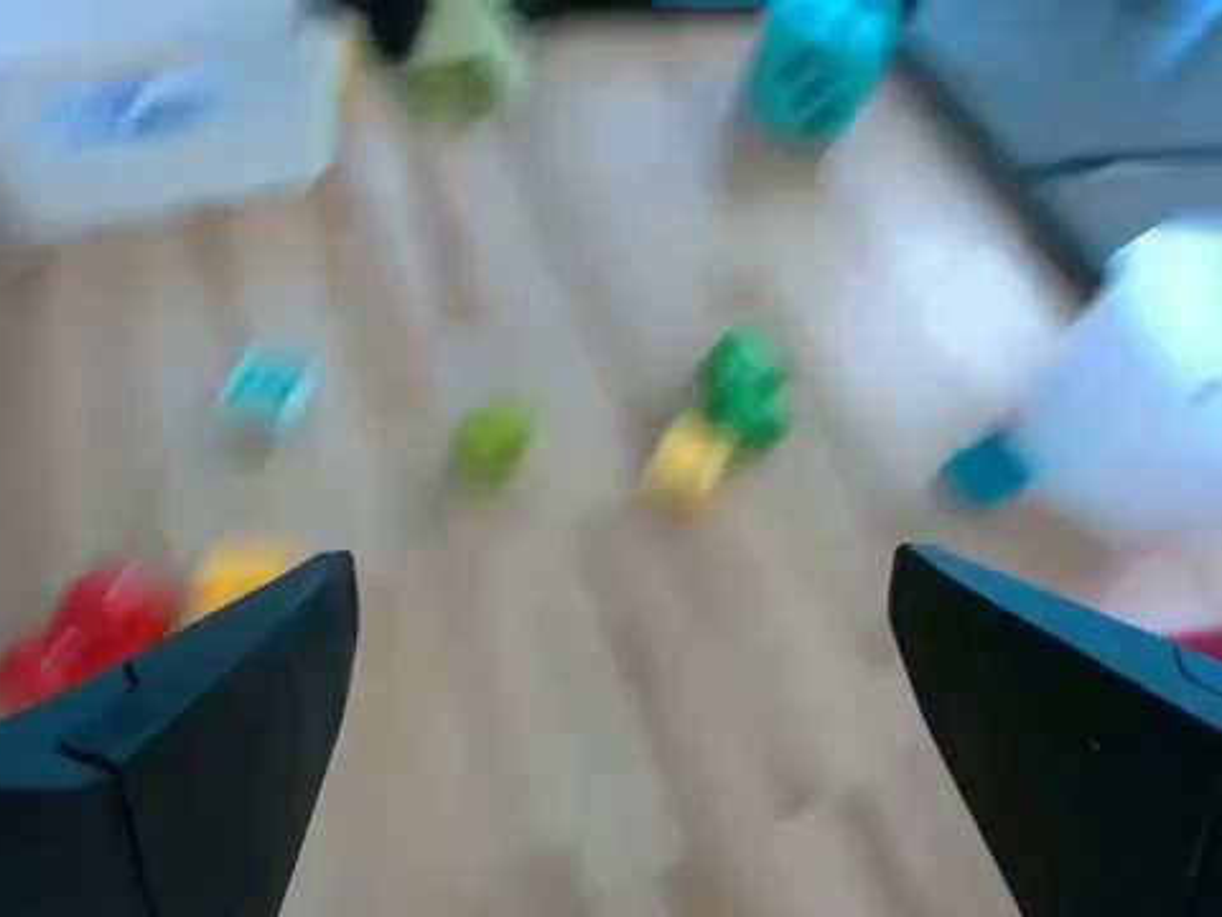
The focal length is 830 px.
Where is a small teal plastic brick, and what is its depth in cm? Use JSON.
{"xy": [268, 393], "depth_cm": 39.4}
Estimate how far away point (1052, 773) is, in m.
0.079
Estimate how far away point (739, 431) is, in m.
0.426
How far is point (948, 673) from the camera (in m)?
0.095
